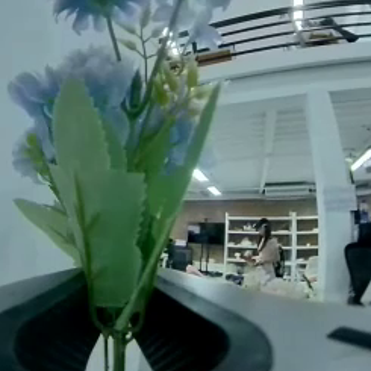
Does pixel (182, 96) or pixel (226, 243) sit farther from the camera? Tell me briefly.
Of pixel (182, 96) and pixel (226, 243), the one sitting further away is pixel (226, 243).
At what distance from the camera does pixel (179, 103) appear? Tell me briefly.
From the viewpoint of this photo, pixel (179, 103) is 10.1 cm away.
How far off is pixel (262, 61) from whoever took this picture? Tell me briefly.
Measured from the camera, pixel (262, 61) is 227.7 cm away.
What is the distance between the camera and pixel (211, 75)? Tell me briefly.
Pixel (211, 75) sits 241.2 cm from the camera.
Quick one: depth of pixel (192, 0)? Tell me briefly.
From the viewpoint of this photo, pixel (192, 0) is 9.1 cm away.
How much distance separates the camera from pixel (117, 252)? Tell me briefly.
In this image, the depth of pixel (117, 252) is roughly 8.4 cm.
